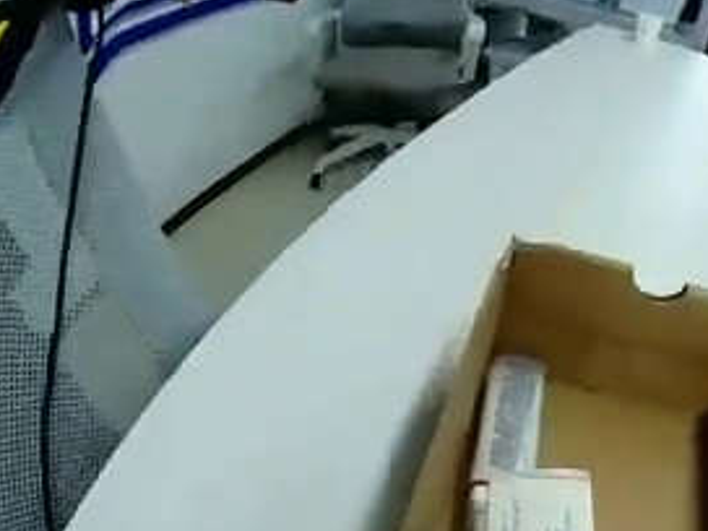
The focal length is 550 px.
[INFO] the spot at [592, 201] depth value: 47.0 centimeters
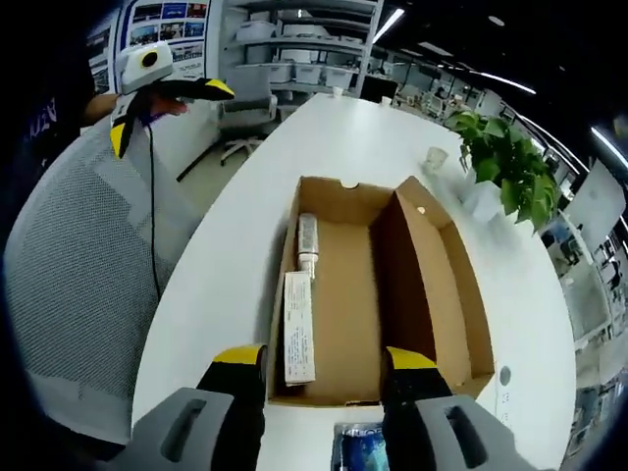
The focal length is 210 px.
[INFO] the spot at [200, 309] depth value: 23.9 centimeters
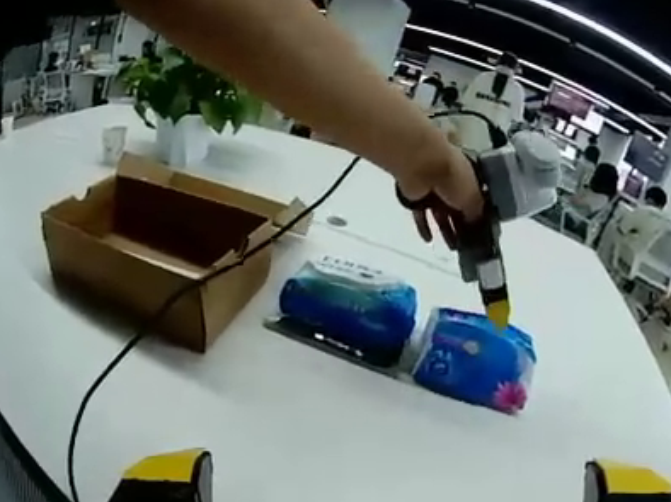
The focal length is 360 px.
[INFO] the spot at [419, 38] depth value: 555.6 centimeters
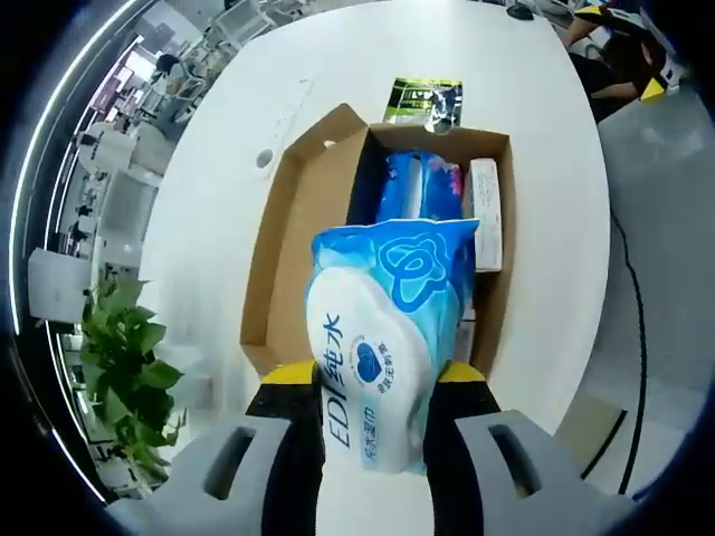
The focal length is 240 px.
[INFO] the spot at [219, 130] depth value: 48.0 centimeters
